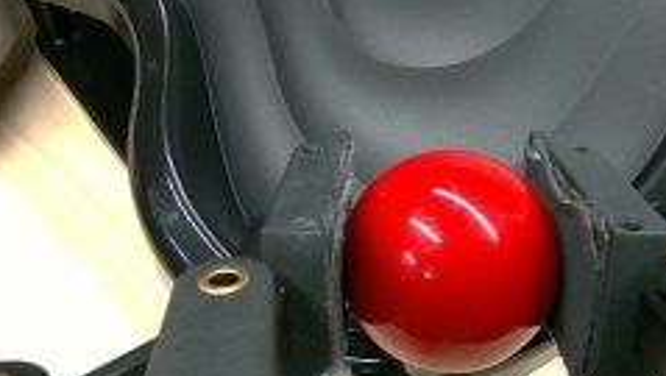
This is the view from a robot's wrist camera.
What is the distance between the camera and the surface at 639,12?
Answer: around 0.111 m
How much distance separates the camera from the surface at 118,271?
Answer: around 0.246 m
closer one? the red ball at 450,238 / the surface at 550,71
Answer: the red ball at 450,238
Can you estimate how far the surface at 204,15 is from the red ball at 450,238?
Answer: around 0.117 m
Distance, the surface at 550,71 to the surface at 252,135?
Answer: around 0.068 m
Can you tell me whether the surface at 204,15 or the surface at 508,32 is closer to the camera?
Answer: the surface at 508,32
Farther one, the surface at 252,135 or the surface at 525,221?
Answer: the surface at 252,135
